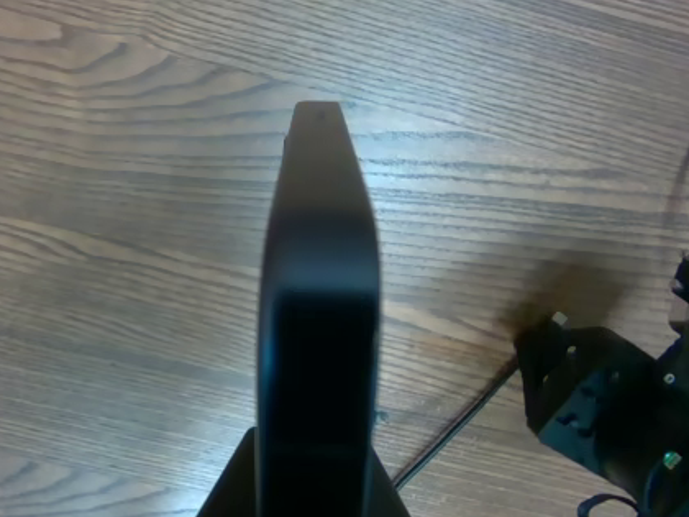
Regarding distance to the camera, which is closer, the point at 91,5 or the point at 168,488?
the point at 91,5

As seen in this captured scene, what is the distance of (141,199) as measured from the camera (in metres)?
0.327

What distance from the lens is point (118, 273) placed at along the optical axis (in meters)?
0.330

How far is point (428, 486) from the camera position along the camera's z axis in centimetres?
38.8

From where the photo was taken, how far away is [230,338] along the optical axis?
1.143 feet

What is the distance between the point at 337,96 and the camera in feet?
1.116

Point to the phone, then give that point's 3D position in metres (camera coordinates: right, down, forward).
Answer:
[320, 299], at (-0.002, 0.004, 0.052)

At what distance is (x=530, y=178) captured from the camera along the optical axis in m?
0.369

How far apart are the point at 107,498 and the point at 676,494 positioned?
329 millimetres

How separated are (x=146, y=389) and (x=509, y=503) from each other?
0.896 feet

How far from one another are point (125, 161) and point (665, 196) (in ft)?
1.181

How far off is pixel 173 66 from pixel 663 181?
1.093 ft

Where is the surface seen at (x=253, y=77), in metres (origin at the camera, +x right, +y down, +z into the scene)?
(-0.057, -0.112, 0.330)

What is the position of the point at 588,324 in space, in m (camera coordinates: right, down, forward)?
(0.168, 0.046, 0.390)

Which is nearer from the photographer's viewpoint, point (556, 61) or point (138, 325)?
point (138, 325)

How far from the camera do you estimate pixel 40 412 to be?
33.3cm

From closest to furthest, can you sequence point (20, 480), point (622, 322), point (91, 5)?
point (91, 5) < point (20, 480) < point (622, 322)

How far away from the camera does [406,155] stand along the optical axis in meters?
0.352
